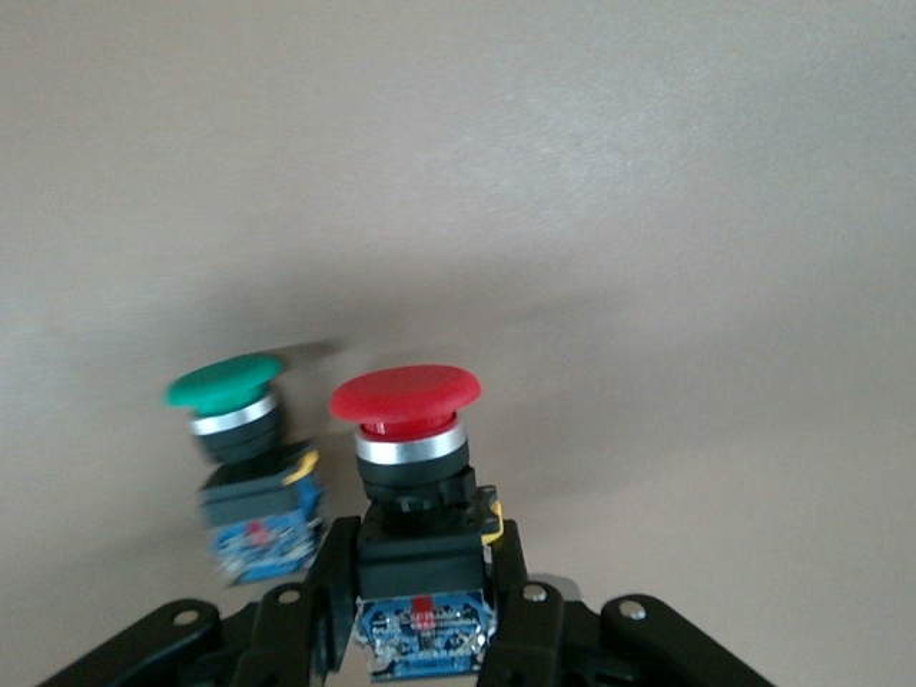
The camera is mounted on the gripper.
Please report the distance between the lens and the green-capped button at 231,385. 0.188 meters
